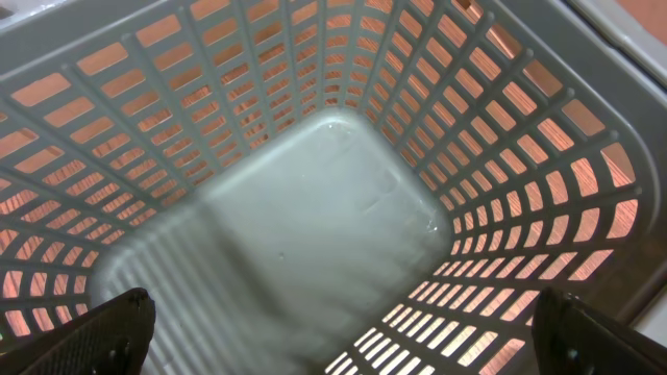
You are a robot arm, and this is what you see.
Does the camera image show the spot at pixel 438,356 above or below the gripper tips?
below

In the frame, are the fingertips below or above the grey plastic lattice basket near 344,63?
below

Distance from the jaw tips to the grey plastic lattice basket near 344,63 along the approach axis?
293 millimetres

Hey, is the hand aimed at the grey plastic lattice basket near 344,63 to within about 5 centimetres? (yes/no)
yes

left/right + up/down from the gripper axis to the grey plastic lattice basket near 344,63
right 10 millimetres, then up 36 millimetres

